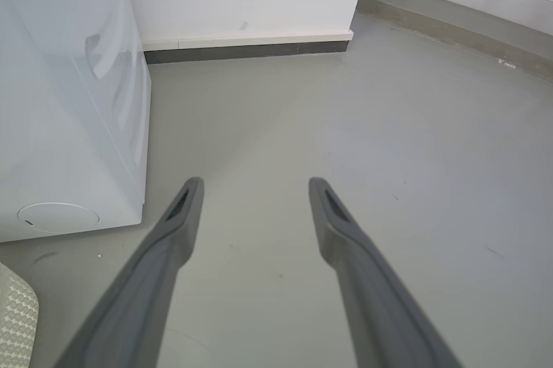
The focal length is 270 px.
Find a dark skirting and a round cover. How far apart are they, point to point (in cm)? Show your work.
Dark skirting: at (242, 51), depth ≈ 87.6 cm
Round cover: at (58, 217), depth ≈ 43.0 cm
Offset across the image ≈ 54.6 cm
Depth offset = 87.6 − 43.0 = 44.6 cm
Straight-line distance = √(offset across the image² + depth offset²) = √(54.6² + 44.6²) = 70.5 cm
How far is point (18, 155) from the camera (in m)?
0.32
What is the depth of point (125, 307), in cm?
6.3
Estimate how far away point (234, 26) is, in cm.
81.7
